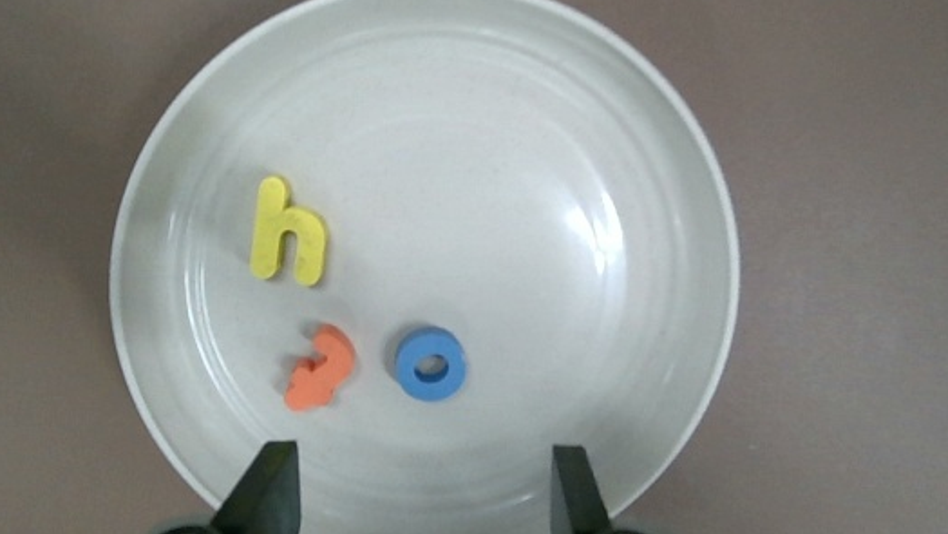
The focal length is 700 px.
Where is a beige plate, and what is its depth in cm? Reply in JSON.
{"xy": [652, 151], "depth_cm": 22.9}
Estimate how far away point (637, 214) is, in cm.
23.8
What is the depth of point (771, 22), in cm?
24.2
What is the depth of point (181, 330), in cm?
22.8
